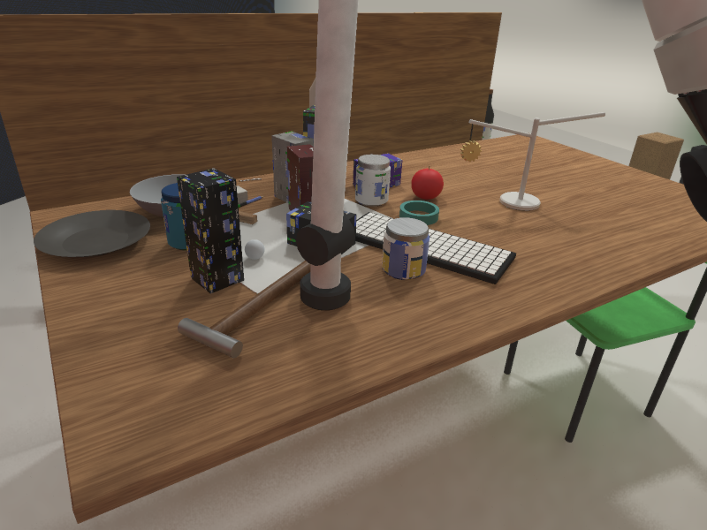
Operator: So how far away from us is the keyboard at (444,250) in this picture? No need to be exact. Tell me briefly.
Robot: 107 centimetres, roughly.
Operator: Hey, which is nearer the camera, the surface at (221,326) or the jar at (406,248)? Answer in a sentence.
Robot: The surface at (221,326) is in front.
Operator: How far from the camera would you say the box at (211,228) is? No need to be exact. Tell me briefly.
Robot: Roughly 88 centimetres.
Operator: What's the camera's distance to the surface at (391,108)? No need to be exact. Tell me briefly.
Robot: 189 centimetres from the camera.
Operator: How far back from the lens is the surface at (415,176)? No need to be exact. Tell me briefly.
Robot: Estimated at 133 centimetres.
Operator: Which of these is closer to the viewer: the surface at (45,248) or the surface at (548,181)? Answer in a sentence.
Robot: The surface at (45,248) is nearer the lens.
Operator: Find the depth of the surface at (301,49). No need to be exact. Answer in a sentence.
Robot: That's 162 centimetres.
